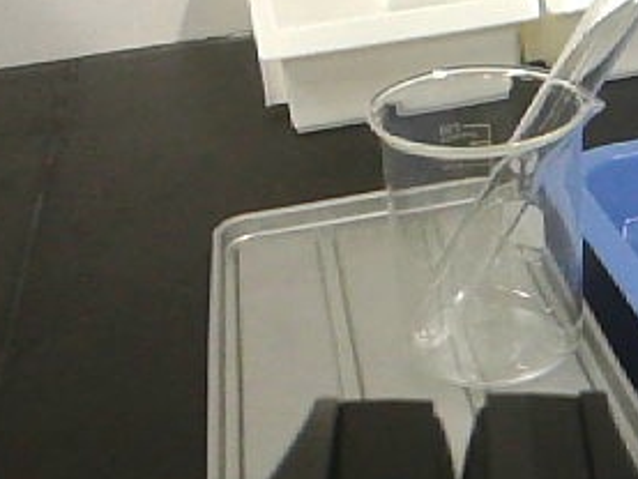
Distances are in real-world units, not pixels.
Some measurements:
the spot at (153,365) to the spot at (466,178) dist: 0.163 metres
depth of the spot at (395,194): 0.384 metres
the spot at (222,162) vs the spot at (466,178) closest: the spot at (466,178)
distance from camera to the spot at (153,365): 0.456 metres
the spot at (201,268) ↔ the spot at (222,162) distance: 0.114 metres
